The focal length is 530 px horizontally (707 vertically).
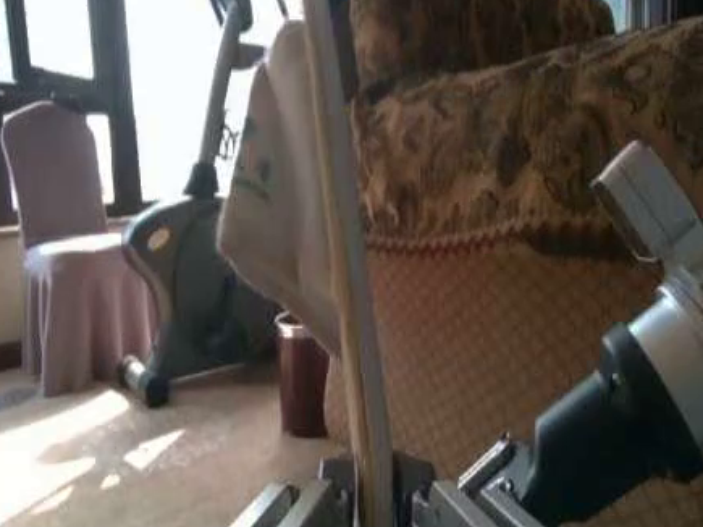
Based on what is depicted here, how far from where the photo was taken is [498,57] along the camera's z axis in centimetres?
123.2

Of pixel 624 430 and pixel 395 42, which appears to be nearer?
pixel 624 430

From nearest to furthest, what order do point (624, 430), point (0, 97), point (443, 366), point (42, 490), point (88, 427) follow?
point (624, 430)
point (443, 366)
point (42, 490)
point (88, 427)
point (0, 97)

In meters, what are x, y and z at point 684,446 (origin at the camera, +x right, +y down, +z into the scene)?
(0.171, 0.071, 0.265)

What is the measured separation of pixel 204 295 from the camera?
204.1 centimetres

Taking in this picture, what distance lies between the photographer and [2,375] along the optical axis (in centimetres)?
226.2

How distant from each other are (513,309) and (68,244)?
192.7 cm

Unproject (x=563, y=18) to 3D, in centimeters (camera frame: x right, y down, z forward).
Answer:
(57.8, -49.9, 146.0)

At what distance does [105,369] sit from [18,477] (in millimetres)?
727

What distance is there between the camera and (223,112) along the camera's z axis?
6.873 feet

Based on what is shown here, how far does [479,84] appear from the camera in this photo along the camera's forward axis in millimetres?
794

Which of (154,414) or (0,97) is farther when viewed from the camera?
(0,97)

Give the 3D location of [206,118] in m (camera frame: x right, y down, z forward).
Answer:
(-0.569, -0.424, 2.086)

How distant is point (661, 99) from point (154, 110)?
2.710 m

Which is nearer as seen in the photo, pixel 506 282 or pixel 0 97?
pixel 506 282

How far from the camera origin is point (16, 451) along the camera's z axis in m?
1.527

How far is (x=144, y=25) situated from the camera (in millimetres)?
2807

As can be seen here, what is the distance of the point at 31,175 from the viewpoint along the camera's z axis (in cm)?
229.9

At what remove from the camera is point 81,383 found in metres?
2.019

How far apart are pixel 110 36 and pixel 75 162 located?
57.9cm

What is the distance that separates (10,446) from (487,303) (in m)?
1.470

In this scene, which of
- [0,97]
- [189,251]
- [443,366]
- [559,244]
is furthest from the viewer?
[0,97]

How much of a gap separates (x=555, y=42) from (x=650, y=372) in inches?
50.88
